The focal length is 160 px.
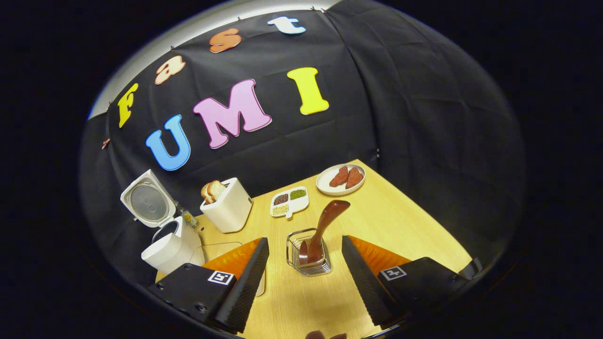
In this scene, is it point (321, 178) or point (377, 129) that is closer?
point (321, 178)

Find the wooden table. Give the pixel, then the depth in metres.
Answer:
(414, 226), 0.270 metres

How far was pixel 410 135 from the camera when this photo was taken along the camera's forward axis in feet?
1.897

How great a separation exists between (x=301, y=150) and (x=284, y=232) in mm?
487

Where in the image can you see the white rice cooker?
(170, 246)

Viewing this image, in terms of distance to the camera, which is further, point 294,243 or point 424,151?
point 424,151

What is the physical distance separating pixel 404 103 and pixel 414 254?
2.265 ft

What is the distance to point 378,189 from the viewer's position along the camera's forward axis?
44.7 cm

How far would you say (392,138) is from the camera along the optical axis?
702 mm

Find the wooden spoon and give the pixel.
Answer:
(326,222)

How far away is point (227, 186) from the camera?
23.32 inches

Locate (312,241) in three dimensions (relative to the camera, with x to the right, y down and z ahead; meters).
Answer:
(0.017, 0.143, 0.249)

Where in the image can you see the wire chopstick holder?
[308, 256]

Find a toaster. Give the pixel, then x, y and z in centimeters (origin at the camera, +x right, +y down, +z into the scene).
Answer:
(227, 207), at (-26.6, 14.1, 47.5)

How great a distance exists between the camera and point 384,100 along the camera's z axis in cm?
62.2

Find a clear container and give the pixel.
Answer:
(221, 246)

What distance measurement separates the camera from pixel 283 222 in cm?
48.1

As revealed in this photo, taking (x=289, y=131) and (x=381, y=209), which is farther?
(x=289, y=131)

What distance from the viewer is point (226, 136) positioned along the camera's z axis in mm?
678

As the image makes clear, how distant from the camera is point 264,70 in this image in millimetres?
582

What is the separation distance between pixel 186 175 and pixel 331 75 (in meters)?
1.042

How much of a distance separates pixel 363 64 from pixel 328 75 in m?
0.237

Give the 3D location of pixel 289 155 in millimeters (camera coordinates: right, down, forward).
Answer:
(-70, -97, 778)
